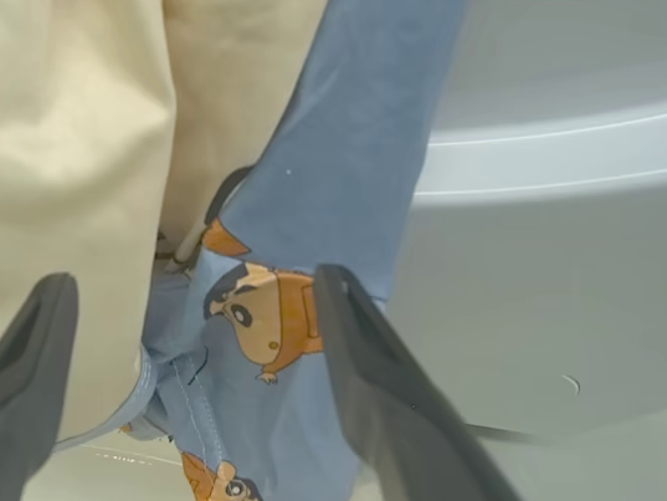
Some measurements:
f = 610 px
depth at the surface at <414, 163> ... 15.5 centimeters
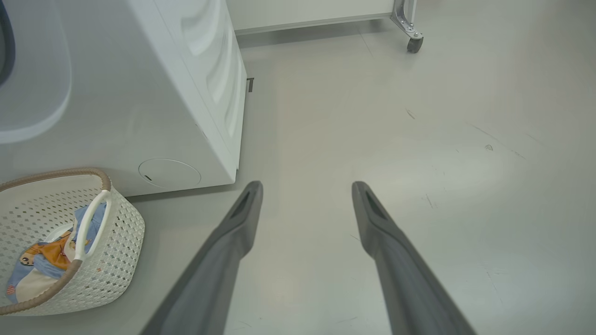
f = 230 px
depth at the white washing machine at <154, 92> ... 29.8 centimeters
